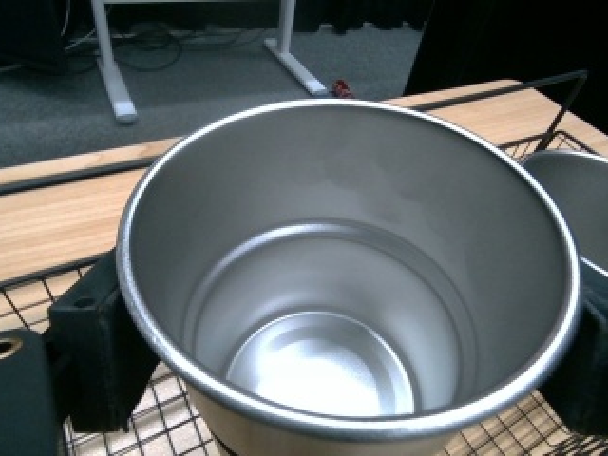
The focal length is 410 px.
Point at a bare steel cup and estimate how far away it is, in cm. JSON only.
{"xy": [341, 285], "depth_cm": 12.3}
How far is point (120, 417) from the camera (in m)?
0.07
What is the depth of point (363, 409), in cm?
10.2
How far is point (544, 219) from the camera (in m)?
0.08
